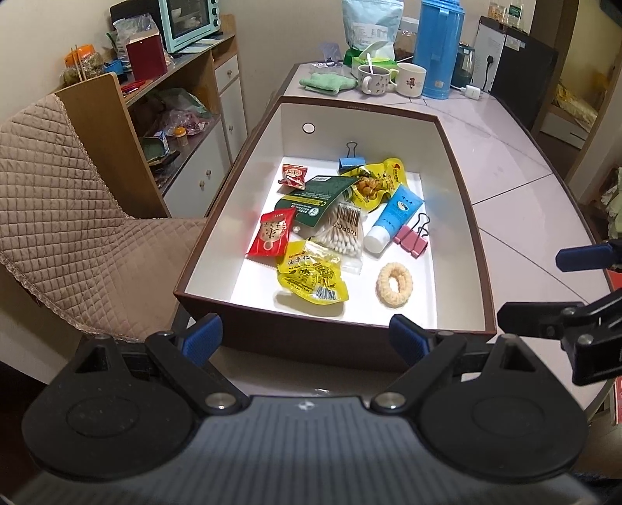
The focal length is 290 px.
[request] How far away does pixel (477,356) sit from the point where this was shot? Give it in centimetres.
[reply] Approximately 8.1cm.
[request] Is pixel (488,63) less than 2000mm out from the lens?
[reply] Yep.
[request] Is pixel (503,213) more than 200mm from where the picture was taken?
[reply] Yep.
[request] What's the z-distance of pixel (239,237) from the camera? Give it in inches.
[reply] It's roughly 13.0in from the lens.
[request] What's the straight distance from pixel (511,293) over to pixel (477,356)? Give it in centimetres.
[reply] approx 34.8cm
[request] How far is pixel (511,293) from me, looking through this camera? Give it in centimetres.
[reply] 33.7cm or so.
